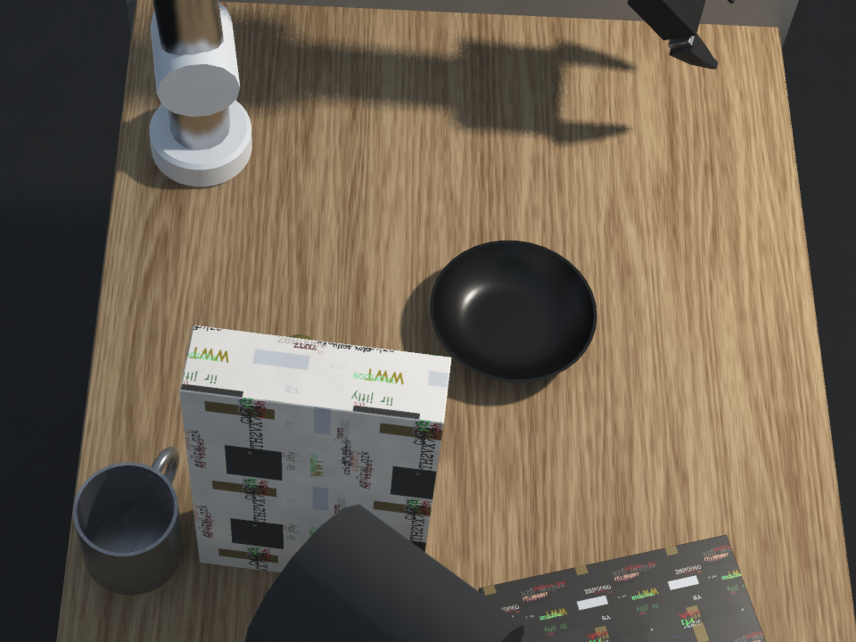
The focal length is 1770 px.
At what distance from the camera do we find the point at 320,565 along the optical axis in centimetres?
89.9

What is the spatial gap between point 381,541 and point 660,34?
2.789ft

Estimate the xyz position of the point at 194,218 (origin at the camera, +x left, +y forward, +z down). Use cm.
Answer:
(22.1, 167.7, -9.8)

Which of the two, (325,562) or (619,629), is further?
(619,629)

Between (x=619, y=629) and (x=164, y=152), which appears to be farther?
(x=164, y=152)

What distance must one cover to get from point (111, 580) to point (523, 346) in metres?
0.430

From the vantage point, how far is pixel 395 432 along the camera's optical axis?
49.59 inches

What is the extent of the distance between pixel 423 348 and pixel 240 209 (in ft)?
0.751

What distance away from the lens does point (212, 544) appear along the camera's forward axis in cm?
145.7

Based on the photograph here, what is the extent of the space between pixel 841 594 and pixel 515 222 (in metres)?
0.463

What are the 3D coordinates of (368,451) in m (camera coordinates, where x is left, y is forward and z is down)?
(0.043, 1.288, 0.095)

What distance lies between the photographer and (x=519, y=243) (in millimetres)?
1647

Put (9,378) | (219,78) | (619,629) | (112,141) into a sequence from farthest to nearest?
1. (112,141)
2. (9,378)
3. (219,78)
4. (619,629)

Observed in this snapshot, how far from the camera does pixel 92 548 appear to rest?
1.411m

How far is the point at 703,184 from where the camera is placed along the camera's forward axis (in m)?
1.735

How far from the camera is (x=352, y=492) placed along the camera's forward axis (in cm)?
134.8

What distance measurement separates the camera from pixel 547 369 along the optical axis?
1593mm
